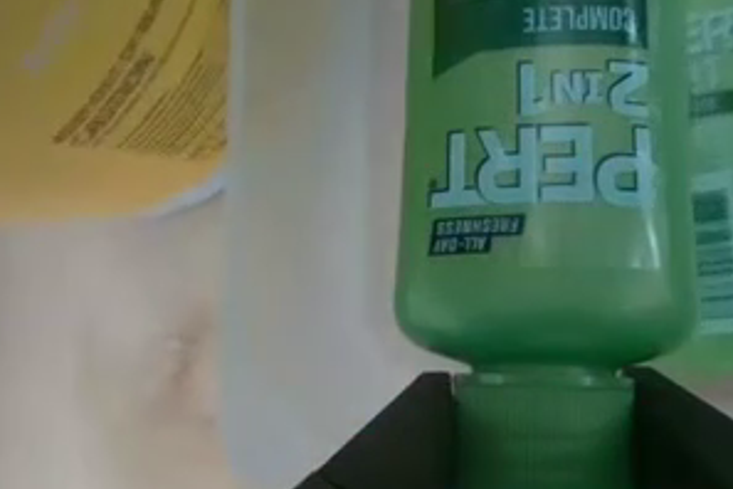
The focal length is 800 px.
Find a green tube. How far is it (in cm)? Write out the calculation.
Position in the image: (544, 240)
Edges: (405, 161), (682, 161)
Span in the image = 682 - 405 = 277 px
Actual span ≈ 3.2 cm
Depth = focal length × actual span / span in the image = 800 × 3.2 / 277 = 9.2 cm
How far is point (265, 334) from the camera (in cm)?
19.1
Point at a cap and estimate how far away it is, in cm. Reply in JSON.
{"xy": [544, 416], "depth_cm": 8.8}
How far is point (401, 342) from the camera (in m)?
0.19
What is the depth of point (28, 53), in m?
0.09
